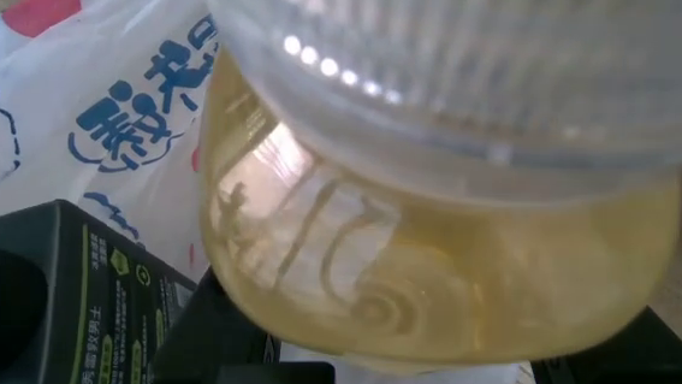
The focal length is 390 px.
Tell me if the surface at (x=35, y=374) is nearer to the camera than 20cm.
yes
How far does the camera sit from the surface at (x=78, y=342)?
10.0cm
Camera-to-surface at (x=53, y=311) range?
9.6cm
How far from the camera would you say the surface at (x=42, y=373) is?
8.8cm
